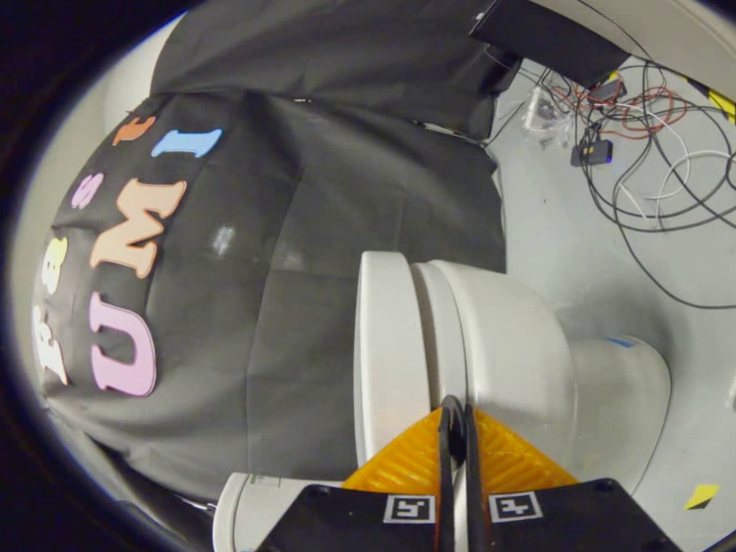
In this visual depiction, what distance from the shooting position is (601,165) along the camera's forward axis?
415 millimetres

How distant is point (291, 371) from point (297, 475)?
298 millimetres

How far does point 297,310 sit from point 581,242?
2.165ft

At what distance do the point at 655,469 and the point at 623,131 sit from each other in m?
0.681

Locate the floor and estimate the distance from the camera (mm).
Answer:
[689,341], 209 mm

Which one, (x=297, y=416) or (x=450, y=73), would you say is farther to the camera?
(x=450, y=73)

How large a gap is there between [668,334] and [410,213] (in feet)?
2.446

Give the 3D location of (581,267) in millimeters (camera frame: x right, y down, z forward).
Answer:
(412, -27, 478)

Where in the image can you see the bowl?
(507,341)

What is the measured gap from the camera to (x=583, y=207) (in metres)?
0.480

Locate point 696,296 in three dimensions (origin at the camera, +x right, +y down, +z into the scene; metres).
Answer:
(0.416, 0.021, 0.210)

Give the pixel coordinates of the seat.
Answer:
[432, 322]

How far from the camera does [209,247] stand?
2.394 feet

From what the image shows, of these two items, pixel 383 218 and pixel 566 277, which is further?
pixel 383 218

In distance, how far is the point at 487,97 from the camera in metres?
0.951

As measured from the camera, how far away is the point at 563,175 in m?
0.552

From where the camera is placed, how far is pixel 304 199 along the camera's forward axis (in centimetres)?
83.5

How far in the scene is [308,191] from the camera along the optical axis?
848 mm

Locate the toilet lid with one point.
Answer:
(383, 341)

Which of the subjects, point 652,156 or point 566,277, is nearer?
point 652,156

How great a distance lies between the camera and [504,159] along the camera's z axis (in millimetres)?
887
